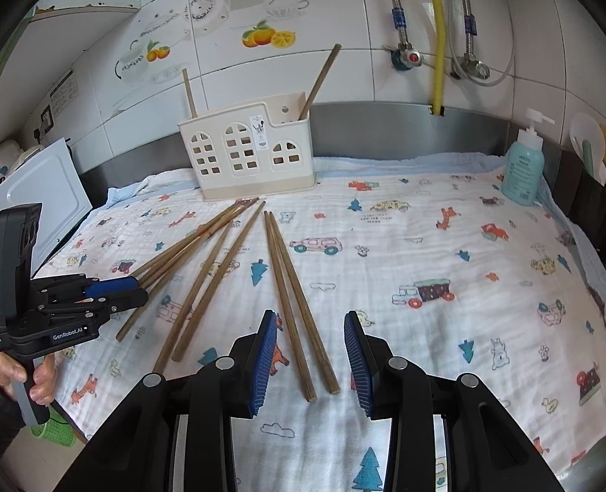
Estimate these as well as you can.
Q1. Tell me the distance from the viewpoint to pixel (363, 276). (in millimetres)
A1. 216 millimetres

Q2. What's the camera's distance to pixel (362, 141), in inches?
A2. 16.7 inches

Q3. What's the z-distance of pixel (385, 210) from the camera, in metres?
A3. 0.293 metres

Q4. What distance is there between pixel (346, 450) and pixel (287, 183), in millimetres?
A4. 333 millimetres

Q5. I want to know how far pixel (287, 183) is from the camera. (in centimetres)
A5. 35.7 centimetres

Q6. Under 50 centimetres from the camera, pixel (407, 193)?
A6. yes

